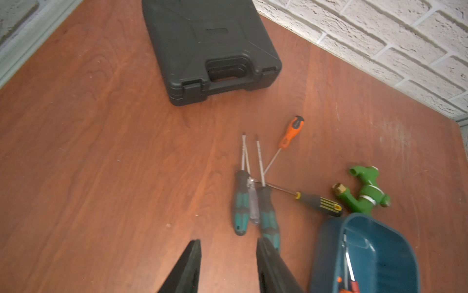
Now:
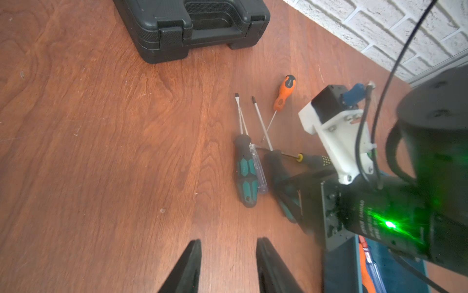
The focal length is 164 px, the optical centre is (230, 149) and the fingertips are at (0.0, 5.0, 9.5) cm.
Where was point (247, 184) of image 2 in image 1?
[239, 215]
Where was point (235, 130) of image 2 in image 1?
[238, 165]
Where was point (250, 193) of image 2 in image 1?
[240, 223]
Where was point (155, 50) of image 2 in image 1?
[180, 99]
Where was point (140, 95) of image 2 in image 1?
[165, 131]
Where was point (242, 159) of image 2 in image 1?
[238, 192]
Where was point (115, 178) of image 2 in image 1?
[139, 195]
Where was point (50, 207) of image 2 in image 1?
[95, 211]
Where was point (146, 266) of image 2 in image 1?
[151, 266]
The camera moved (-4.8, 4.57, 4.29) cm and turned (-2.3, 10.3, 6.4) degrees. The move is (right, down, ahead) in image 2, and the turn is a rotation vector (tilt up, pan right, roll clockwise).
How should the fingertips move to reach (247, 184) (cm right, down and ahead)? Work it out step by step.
Match in image 1: (239, 215)
Lens distortion: small
Without the rotation = (239, 215) rotated by (2.3, -10.3, -6.4) degrees = (216, 208)
Parallax in x = 216 - 247 = -31 px
Pixels from centre = 216 - 230 = -14 px
Depth = (focal length × move right - pixels from centre × move ahead) / parallax = (164 × (-4.8) - (-14) × 4.29) / (-31) = (-787.2 - (-60.06)) / (-31) = -727.14 / (-31) = 23.5 cm
Right of the camera ≈ 2.4 cm
Down from the camera ≈ 4.7 cm
Offset = (right, down, depth) - fingertips = (2.4, 4.7, 23.5) - (0.0, 5.0, 9.5) = (2.4, -0.3, 14.0) cm
Between the fingers? no
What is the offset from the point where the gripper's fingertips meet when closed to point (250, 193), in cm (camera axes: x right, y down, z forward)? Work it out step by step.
Match in image 1: (240, 223)
Lens distortion: small
Without the rotation = (240, 223) rotated by (2.3, -10.3, -6.4) degrees = (218, 215)
Parallax in x = 218 - 250 = -32 px
Pixels from centre = 218 - 230 = -12 px
Depth = (focal length × move right - pixels from centre × move ahead) / parallax = (164 × (-4.8) - (-12) × 4.29) / (-32) = (-787.2 - (-51.48)) / (-32) = -735.72 / (-32) = 23.0 cm
Right of the camera ≈ 2.7 cm
Down from the camera ≈ 5.8 cm
Offset = (right, down, depth) - fingertips = (2.7, 5.8, 23.0) - (0.0, 5.0, 9.5) = (2.7, 0.8, 13.5) cm
Between the fingers? no
